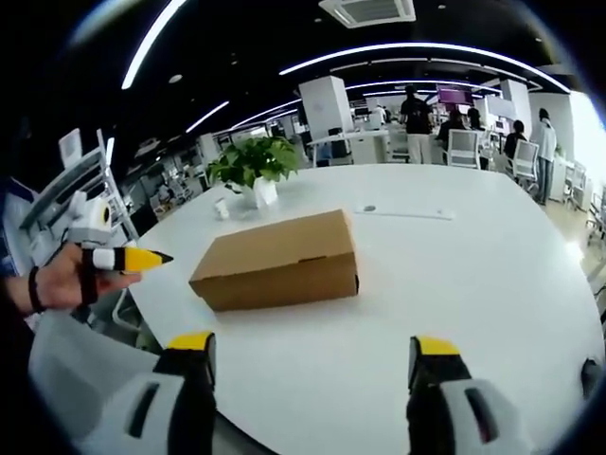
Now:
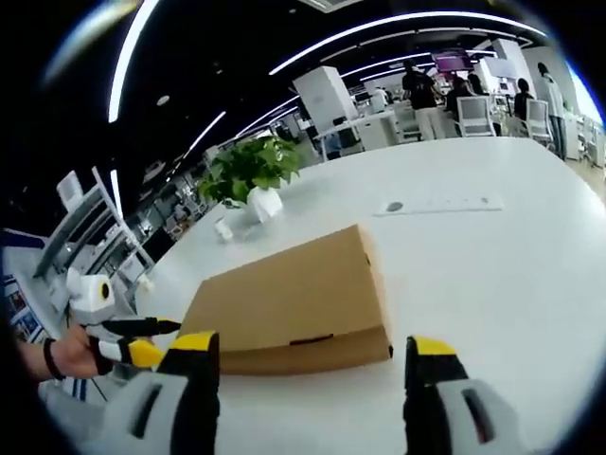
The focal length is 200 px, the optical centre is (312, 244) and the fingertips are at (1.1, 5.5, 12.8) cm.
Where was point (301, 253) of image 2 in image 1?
[296, 223]
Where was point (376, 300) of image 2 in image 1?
[350, 243]
